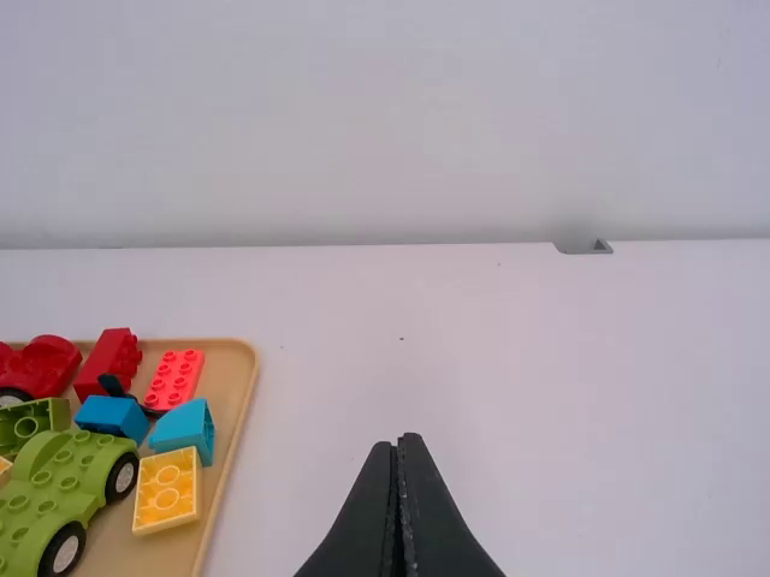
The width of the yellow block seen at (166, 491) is 3.7 centimeters.
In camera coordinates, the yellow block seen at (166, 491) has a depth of 26.7 centimeters.
